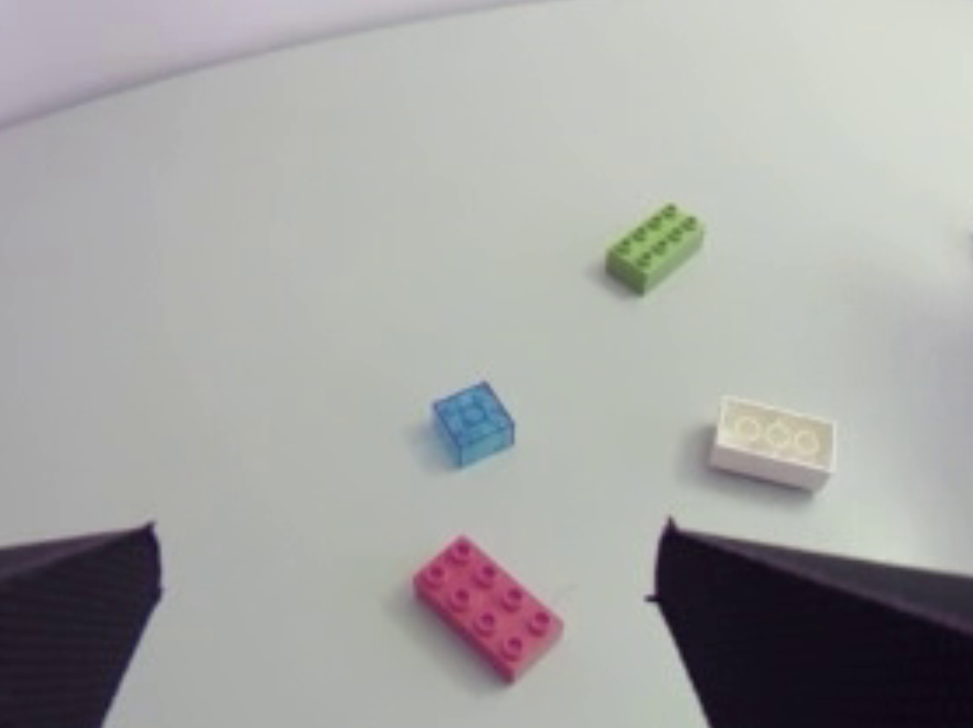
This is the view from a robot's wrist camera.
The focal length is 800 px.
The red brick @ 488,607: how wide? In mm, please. About 36 mm across.
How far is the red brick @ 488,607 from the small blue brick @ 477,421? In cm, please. roughly 9.9 cm
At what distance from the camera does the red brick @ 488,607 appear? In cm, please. 32.5 cm or so.
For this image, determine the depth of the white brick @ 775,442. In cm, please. Looks like 37.1 cm.
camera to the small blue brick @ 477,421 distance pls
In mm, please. The camera is 390 mm from the small blue brick @ 477,421.
